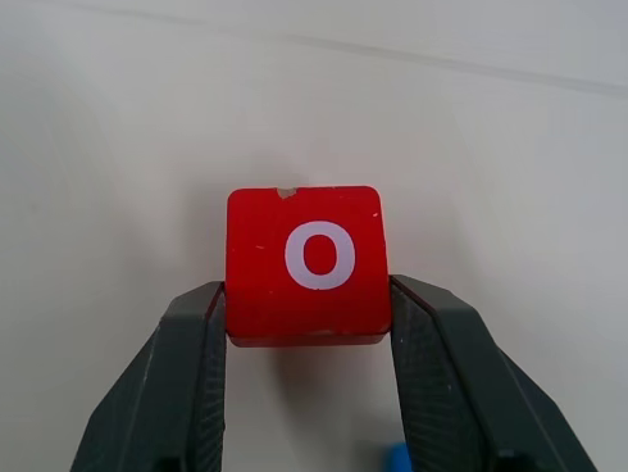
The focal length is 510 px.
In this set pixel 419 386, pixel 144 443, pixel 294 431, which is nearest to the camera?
pixel 144 443

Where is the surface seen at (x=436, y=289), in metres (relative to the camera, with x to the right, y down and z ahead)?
(0.022, 0.010, 0.091)

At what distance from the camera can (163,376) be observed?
0.065m

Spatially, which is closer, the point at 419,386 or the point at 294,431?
the point at 419,386

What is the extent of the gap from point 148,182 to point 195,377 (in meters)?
0.091

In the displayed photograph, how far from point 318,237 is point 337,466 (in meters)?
0.053

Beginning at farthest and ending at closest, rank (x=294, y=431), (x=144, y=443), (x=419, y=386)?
(x=294, y=431)
(x=419, y=386)
(x=144, y=443)

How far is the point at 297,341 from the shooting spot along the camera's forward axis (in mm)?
96

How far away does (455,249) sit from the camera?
0.445 ft

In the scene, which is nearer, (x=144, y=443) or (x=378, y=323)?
(x=144, y=443)

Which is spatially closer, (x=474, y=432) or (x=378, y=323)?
(x=474, y=432)

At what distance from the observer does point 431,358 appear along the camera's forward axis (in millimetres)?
74

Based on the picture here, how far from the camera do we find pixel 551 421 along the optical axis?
6.3 cm

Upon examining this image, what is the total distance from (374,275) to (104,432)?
0.180 feet

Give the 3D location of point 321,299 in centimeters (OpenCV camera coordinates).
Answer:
(0.1, 1.2, 9.5)

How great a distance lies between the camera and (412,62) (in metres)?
0.165

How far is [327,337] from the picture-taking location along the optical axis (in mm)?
94

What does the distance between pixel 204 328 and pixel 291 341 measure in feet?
0.088

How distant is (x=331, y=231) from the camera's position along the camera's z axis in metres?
0.099

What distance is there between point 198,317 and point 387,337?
62 millimetres

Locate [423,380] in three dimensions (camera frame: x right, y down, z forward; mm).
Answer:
(17, 22, 78)

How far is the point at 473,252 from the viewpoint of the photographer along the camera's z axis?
0.136 m

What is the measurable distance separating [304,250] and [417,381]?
0.106 feet
